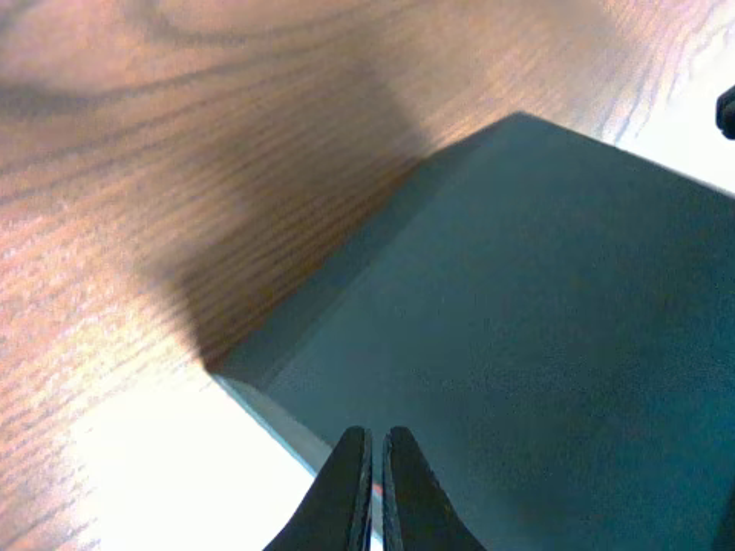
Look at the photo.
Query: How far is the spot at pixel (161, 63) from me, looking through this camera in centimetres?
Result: ~25.4 cm
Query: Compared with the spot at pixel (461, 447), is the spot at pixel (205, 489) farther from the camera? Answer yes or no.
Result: Yes
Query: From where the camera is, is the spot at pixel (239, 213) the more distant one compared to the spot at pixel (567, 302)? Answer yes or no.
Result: Yes
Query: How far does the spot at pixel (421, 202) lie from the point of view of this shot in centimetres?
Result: ~24.1 cm
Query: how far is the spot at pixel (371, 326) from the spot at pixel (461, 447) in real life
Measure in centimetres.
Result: ~5.7 cm
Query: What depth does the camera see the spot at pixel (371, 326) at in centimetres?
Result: ~19.4 cm
